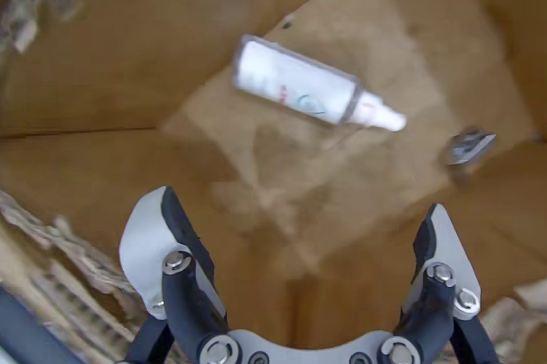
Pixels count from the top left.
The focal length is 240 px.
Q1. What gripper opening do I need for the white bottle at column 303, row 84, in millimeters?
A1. About 39 millimeters.

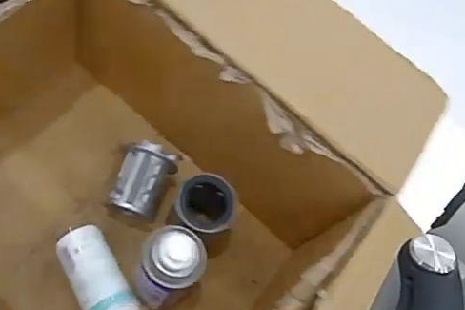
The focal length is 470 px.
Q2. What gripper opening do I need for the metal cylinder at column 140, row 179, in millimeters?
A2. About 43 millimeters.

